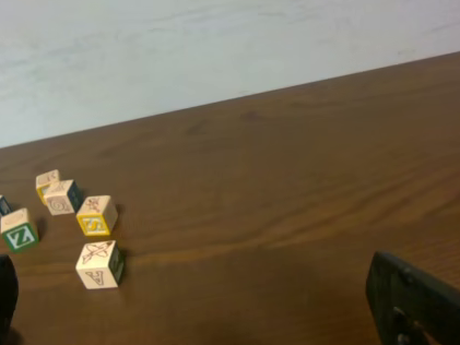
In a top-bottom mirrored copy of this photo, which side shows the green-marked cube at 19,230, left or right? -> Left.
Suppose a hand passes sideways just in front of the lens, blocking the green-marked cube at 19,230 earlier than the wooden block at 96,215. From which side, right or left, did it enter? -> Left.
